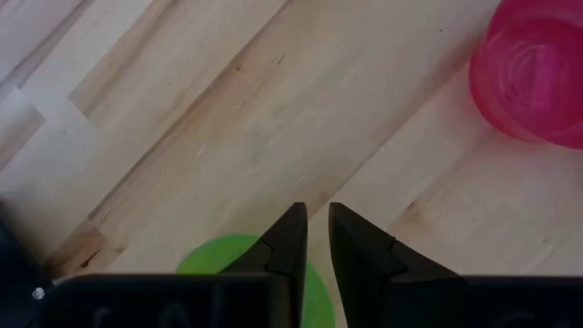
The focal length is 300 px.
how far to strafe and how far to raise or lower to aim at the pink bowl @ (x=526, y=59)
16.7 centimeters to the right; 5.6 centimeters up.

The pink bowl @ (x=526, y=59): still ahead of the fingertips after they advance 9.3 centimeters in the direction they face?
Yes.

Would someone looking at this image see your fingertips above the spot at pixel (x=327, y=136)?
No.

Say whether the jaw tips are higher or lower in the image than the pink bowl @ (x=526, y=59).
Lower.

